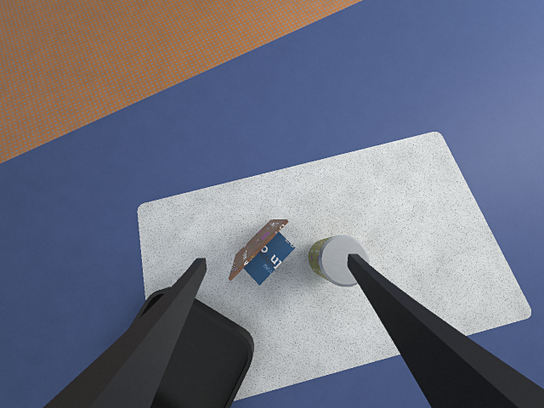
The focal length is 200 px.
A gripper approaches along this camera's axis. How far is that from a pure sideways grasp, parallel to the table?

76°

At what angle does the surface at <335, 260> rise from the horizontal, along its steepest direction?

0°

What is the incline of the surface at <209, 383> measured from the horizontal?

0°

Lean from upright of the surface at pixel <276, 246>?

90°

